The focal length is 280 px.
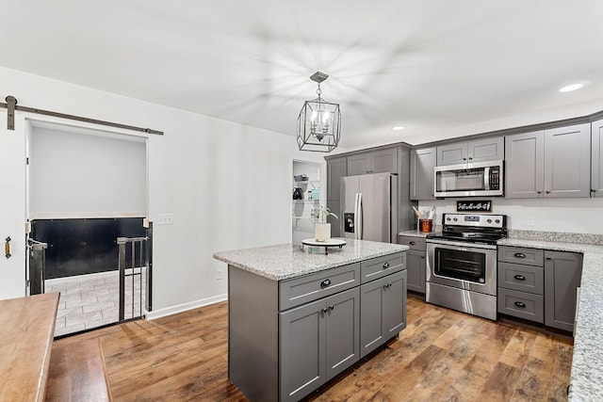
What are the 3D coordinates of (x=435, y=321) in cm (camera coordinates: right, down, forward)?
(150, 135, 309)

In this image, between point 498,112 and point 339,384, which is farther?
point 498,112

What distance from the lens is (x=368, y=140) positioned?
16.0ft

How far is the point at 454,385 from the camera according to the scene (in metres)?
2.01

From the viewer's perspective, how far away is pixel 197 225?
350 cm

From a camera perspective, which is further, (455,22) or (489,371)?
(489,371)

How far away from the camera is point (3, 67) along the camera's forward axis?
233 cm

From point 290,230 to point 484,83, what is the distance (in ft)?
10.2

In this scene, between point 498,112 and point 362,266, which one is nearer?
point 362,266

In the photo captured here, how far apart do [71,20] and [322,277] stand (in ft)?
7.45

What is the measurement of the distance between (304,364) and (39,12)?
8.82 ft

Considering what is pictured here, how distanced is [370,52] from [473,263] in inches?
107

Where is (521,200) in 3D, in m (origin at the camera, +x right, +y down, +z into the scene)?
(2.75, -0.01, 3.46)

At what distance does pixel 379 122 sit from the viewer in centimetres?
380

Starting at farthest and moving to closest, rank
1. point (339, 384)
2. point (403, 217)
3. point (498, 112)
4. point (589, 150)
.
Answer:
point (403, 217) → point (498, 112) → point (589, 150) → point (339, 384)

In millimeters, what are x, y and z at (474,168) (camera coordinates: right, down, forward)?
(2237, -427, 3582)

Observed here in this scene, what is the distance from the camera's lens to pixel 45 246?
259 centimetres

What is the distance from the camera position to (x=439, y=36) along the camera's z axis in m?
1.83

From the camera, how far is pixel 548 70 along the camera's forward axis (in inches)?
90.0

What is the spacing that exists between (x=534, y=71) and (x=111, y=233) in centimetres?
631

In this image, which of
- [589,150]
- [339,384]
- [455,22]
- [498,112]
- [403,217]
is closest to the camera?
[455,22]

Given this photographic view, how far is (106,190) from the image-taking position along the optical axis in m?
5.05

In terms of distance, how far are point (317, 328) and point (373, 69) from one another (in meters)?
2.04
